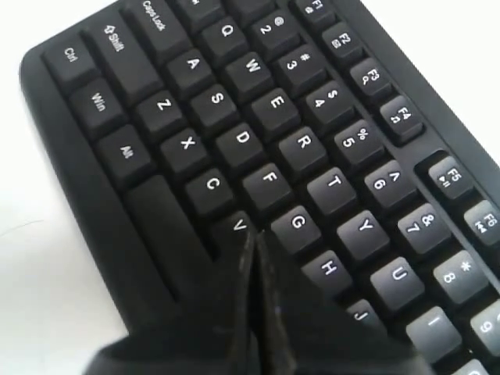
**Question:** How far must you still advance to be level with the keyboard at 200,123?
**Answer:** Roughly 1.8 inches.

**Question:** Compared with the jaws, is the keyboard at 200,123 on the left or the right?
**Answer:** Left.

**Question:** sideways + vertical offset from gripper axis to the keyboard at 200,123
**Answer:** Left 0.8 inches; up 1.5 inches.

